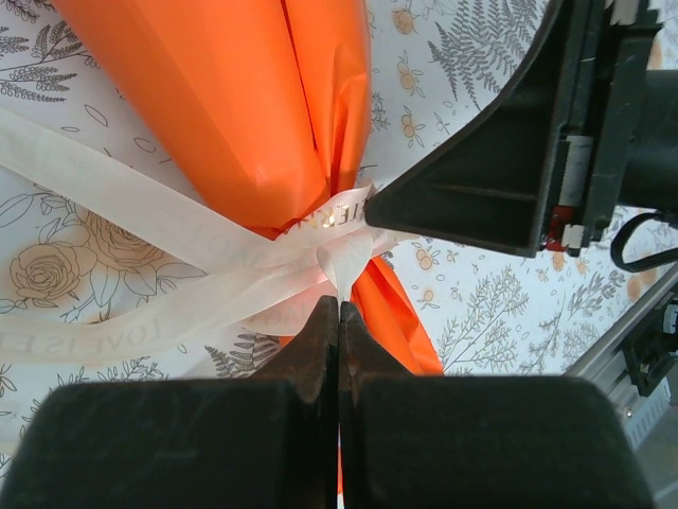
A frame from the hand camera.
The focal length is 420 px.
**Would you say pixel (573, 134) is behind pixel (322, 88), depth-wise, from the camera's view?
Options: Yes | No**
No

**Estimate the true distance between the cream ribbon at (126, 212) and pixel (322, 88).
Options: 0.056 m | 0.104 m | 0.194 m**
0.104 m

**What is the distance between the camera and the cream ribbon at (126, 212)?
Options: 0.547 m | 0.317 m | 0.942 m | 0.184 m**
0.184 m

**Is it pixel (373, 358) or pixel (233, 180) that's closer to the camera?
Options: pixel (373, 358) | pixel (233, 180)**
pixel (373, 358)

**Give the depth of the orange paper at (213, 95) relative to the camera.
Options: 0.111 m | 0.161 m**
0.161 m

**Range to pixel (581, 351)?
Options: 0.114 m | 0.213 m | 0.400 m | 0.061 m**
0.400 m

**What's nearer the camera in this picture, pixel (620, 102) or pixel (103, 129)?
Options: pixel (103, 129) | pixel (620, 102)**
pixel (620, 102)

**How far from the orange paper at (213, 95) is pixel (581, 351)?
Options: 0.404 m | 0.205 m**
0.404 m

